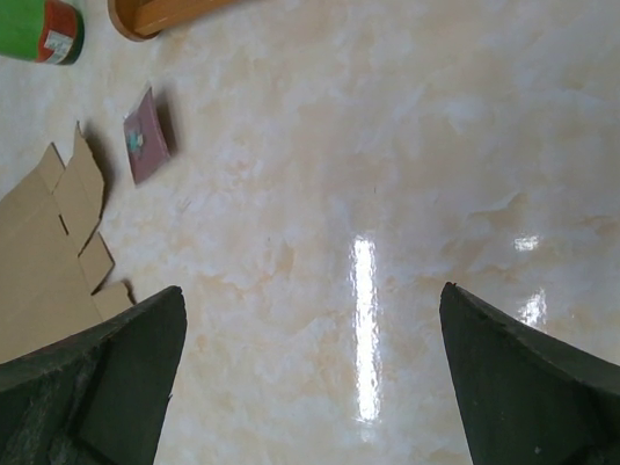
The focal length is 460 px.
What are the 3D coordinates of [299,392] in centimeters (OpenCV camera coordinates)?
(-0.7, 10.4, 29.4)

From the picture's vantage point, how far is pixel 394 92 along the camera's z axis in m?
0.246

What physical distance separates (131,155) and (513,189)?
0.318 metres

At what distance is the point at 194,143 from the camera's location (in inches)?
13.96

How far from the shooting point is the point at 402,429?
24.8cm

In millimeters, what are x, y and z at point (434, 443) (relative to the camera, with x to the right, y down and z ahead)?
(66, 111, 236)

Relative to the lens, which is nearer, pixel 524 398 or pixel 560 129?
pixel 524 398

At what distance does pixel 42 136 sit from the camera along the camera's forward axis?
1.721ft

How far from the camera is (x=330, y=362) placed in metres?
0.278

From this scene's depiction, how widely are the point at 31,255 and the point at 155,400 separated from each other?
459 millimetres

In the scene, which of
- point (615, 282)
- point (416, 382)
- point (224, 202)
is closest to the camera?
point (615, 282)

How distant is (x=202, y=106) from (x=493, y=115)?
0.720 feet

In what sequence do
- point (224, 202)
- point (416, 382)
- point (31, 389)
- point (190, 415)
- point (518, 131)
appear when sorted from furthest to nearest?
point (190, 415)
point (224, 202)
point (416, 382)
point (518, 131)
point (31, 389)

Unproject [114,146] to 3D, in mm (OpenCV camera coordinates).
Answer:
(-182, -80, 428)

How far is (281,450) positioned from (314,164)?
192 mm

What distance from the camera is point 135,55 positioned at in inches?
15.86

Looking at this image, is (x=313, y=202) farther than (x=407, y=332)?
Yes

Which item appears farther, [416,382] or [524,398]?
[416,382]

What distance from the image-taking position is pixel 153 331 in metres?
0.119

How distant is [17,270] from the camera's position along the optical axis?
0.501 metres

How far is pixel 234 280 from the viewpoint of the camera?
1.079ft

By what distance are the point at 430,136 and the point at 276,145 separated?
10.8 centimetres

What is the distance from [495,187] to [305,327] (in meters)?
0.144
